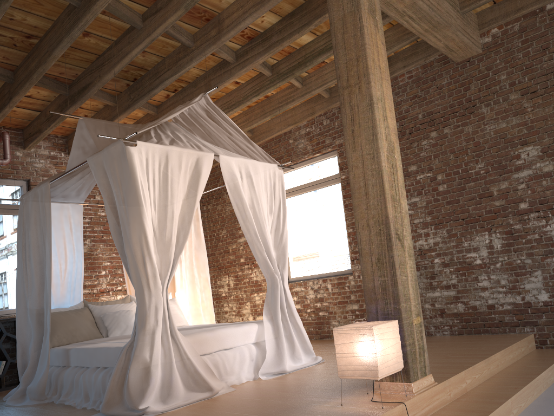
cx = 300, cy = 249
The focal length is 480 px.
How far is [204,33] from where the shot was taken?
485cm

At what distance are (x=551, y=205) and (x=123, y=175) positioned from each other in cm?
419

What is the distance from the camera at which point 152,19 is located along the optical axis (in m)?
4.41

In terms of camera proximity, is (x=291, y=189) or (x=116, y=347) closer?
(x=116, y=347)

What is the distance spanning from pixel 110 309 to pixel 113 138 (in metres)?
2.53

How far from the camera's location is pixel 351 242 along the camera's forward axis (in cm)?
661

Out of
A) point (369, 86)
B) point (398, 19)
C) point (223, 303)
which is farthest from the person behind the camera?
point (223, 303)

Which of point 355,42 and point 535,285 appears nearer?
point 355,42

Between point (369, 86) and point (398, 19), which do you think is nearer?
point (369, 86)

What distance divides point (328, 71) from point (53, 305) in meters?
4.26

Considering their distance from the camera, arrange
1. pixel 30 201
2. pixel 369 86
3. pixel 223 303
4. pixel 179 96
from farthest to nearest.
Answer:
pixel 223 303, pixel 179 96, pixel 30 201, pixel 369 86

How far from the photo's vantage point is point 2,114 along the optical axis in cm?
543

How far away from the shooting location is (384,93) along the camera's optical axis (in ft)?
11.3

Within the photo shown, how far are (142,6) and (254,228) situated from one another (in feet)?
7.54

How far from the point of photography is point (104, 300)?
7.03 metres

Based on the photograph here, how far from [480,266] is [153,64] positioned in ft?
14.4

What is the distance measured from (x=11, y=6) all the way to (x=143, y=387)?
3.47 m

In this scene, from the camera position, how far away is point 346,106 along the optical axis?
11.3 feet

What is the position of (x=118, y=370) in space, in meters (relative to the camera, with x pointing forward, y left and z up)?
(3.64, 1.39, -0.93)

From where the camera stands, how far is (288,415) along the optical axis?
9.78ft

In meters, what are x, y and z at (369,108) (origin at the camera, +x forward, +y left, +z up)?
(3.33, -0.47, 0.98)

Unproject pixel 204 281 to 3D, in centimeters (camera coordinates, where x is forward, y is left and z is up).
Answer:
(603, 122, -41)

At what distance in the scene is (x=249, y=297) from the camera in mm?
7975
